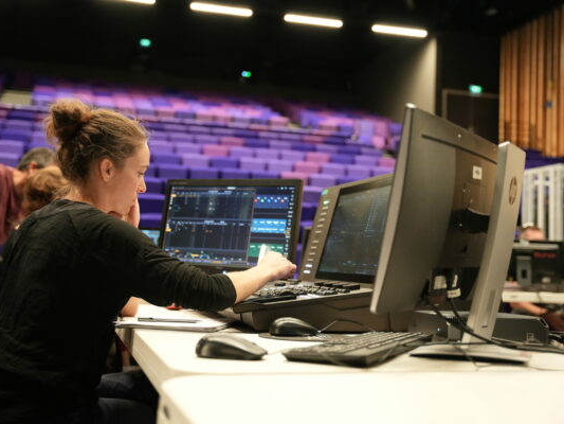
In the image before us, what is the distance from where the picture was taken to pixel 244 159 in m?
6.74

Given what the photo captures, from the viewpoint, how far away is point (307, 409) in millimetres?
621

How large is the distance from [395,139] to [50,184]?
805 cm

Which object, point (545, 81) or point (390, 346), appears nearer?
point (390, 346)

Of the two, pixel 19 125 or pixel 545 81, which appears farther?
pixel 545 81

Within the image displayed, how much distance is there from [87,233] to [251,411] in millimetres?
576

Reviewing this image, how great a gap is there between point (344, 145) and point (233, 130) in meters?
1.69

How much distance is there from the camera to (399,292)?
92 cm

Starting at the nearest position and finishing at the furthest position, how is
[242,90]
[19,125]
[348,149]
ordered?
[19,125] < [348,149] < [242,90]

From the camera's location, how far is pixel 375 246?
141 cm

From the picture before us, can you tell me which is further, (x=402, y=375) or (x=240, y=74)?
(x=240, y=74)

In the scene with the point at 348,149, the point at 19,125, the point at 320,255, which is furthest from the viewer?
the point at 348,149

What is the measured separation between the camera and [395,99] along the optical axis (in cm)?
1108

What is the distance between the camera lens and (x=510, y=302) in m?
3.50

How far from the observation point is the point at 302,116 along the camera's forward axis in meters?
10.1

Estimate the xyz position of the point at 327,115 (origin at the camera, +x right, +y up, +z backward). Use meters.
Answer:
(0.81, 1.72, -10.46)

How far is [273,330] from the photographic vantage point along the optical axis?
1145 millimetres

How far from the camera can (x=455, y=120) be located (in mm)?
9408

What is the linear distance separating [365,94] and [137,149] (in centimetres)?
1161

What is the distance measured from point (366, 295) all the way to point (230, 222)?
0.64 metres

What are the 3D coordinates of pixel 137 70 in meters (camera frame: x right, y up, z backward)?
(-2.90, 2.82, -11.69)

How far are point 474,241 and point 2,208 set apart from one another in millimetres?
2447

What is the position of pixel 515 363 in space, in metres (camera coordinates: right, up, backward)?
(0.37, -0.24, -0.94)
